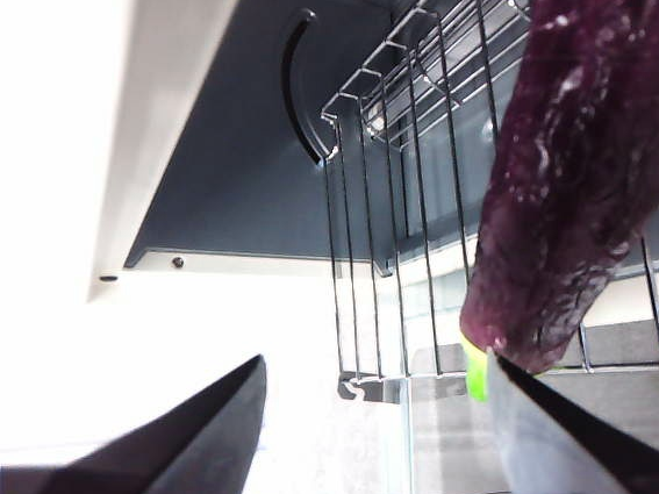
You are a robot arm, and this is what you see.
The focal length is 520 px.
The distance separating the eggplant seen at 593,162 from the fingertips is 69 millimeters.
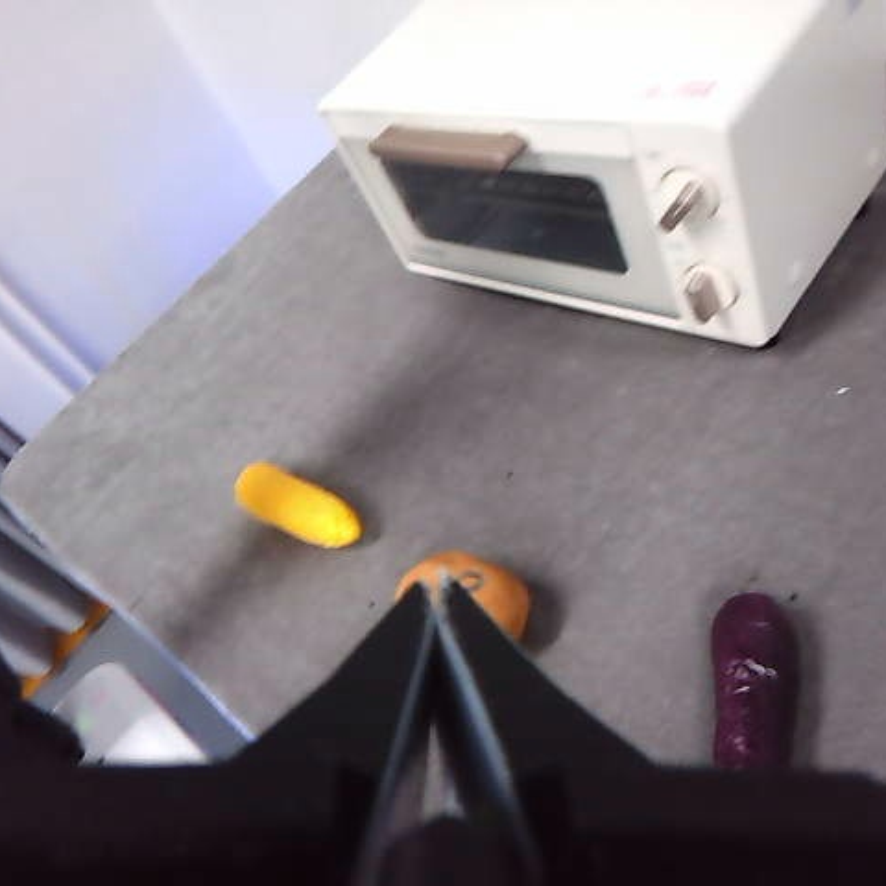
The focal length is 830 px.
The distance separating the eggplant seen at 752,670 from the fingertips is 346 millimeters.
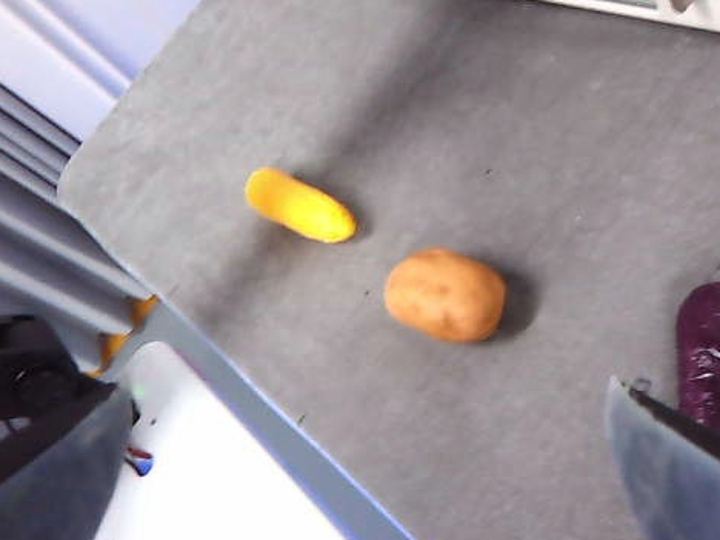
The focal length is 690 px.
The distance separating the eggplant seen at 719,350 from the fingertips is 308 millimeters.
